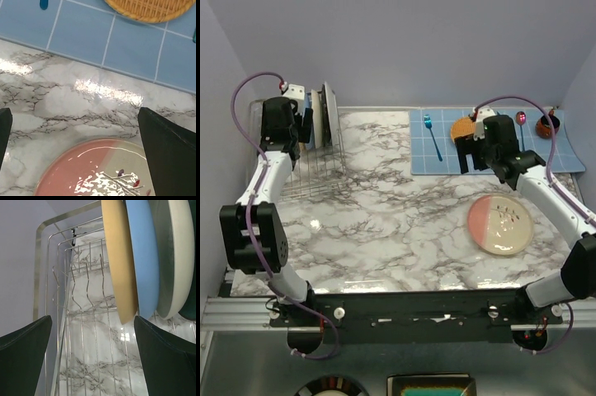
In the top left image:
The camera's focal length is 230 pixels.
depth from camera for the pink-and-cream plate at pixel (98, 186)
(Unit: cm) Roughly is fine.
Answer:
32 centimeters
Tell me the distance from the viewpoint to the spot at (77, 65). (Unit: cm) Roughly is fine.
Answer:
33 centimeters
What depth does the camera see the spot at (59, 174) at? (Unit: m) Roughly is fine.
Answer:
0.31 meters
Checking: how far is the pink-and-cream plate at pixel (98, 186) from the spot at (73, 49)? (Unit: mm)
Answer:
197 millimeters
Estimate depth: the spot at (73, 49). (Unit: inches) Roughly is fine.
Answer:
13 inches
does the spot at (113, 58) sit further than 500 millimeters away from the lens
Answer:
no
